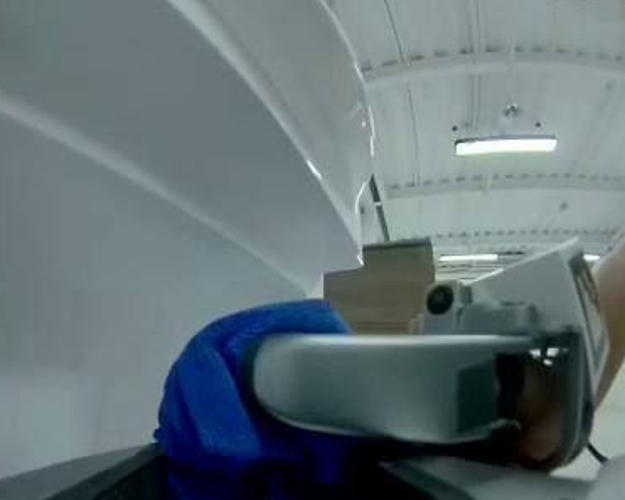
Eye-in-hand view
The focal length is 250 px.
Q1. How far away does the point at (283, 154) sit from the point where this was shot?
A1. About 11.8 cm

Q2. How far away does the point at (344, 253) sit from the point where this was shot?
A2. About 20.6 cm

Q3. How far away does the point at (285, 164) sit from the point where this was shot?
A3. About 12.3 cm

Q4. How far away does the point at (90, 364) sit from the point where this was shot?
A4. About 15.2 cm

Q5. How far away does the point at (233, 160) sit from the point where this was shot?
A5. About 11.1 cm

